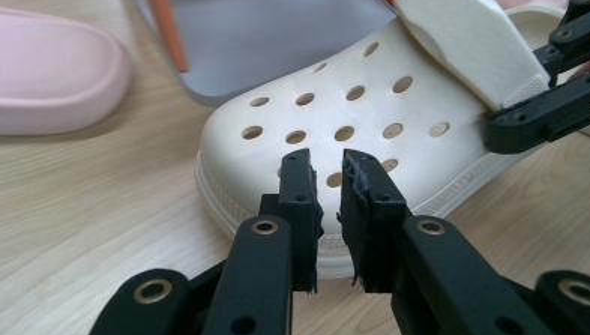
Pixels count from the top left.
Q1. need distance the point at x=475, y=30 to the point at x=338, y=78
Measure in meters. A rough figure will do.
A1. ~0.06 m

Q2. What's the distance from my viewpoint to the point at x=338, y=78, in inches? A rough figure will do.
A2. ~7 in

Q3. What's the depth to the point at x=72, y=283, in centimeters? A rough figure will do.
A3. ~17 cm

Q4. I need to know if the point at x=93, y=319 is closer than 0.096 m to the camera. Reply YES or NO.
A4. NO

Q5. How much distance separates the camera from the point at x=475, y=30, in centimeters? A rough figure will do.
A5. ~14 cm

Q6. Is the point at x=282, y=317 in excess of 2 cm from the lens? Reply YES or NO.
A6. YES

